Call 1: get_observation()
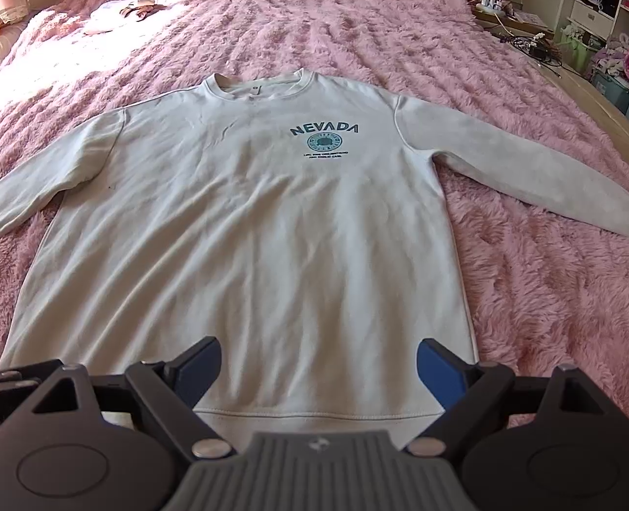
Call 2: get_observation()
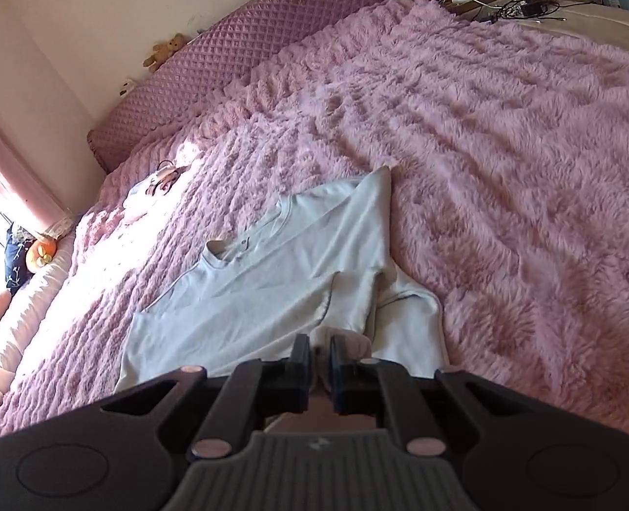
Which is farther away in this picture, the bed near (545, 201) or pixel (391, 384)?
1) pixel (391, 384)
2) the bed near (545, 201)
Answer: 2
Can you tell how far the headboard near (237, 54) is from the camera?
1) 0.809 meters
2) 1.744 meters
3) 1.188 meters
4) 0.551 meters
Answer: 2
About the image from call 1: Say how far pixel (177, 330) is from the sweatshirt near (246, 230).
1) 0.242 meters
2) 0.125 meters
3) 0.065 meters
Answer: 2
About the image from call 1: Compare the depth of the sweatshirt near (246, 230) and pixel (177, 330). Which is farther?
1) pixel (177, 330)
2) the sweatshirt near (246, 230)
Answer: 2
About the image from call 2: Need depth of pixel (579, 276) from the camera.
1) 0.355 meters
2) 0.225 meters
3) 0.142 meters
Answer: 2
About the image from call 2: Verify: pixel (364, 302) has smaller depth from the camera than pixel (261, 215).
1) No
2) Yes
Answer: 2
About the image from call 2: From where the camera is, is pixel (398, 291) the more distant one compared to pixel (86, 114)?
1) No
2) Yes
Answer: 1
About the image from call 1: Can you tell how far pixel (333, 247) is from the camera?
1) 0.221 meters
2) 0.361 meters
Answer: 2
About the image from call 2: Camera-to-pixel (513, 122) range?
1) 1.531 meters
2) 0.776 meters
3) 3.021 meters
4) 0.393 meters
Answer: 4
